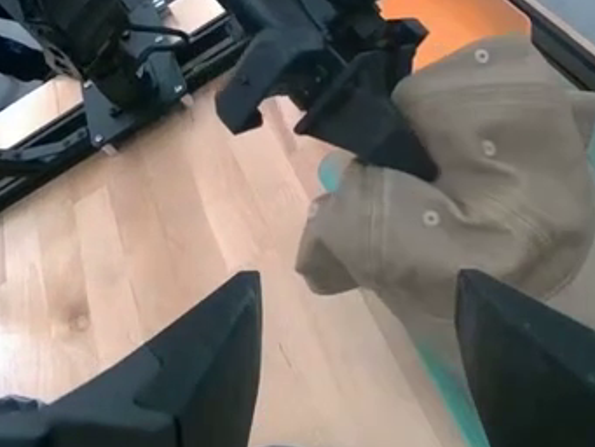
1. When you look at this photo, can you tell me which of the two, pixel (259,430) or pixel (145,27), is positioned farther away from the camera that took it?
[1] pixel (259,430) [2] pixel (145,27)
2
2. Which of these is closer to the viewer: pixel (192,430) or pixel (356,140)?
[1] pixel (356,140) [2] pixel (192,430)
2
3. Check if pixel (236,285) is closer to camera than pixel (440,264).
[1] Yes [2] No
1
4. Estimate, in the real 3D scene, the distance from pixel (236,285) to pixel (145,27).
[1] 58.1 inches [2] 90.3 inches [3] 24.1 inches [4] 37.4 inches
3
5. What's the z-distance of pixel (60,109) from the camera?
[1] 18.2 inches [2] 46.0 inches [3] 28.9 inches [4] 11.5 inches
3
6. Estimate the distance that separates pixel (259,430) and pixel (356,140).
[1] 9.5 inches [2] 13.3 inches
1
